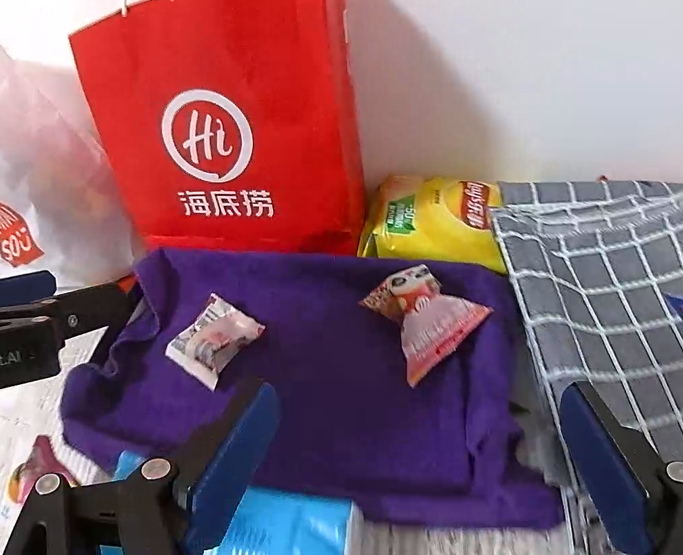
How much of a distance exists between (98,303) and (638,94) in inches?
19.12

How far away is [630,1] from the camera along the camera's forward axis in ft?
0.844

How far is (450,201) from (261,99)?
205 mm

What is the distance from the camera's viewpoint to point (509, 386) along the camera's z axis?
0.253m

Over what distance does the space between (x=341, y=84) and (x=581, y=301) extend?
0.253 metres

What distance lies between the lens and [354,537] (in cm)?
19.3

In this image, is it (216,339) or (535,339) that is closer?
(535,339)

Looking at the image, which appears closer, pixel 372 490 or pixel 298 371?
pixel 372 490

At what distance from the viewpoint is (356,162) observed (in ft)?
1.276

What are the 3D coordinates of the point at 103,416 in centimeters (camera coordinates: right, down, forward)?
(-20.7, 11.4, 29.9)

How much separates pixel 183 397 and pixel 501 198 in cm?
34.1

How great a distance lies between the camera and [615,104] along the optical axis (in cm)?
33.8

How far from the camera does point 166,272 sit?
1.312 ft

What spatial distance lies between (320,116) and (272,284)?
16.6 centimetres

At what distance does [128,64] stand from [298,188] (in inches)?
7.02

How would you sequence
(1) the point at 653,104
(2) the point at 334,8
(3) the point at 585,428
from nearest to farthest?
(3) the point at 585,428 → (2) the point at 334,8 → (1) the point at 653,104

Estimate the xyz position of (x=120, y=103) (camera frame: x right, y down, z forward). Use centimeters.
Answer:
(-19.2, -14.1, 29.4)

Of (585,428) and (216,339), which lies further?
(216,339)

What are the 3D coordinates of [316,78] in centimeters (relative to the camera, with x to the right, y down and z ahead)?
(-2.1, -13.3, 26.0)

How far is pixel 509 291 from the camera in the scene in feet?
1.069

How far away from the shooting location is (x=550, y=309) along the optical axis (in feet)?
0.882

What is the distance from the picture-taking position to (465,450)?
25.3 cm

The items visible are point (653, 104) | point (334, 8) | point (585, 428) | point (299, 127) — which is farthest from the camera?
point (653, 104)
